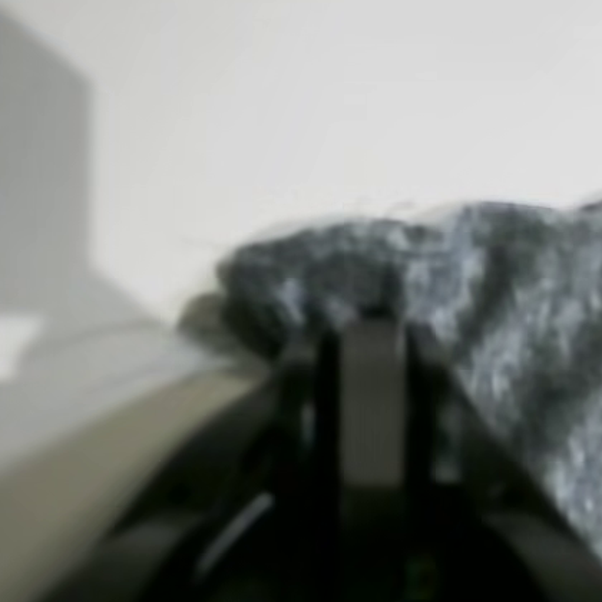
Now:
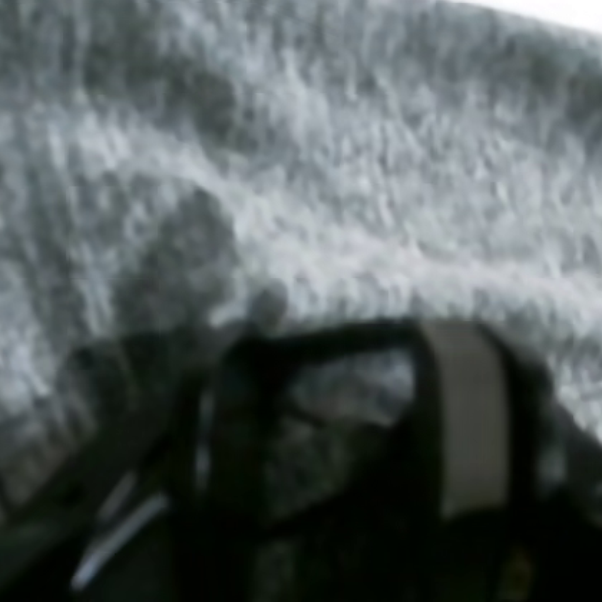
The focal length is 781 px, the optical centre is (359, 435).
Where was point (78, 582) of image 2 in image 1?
on the gripper
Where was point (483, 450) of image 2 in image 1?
moved
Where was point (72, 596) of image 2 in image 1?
on the gripper
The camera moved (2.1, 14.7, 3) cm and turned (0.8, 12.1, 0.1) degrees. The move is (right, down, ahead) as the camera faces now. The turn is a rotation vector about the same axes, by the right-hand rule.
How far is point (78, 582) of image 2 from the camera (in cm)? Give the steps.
Same point in image 1: it moves with the camera, so can't triangulate
Depth by eye ≈ 7.8 cm
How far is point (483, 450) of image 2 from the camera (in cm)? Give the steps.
Same point in image 1: it moved, so can't triangulate
Depth by eye ≈ 9.1 cm
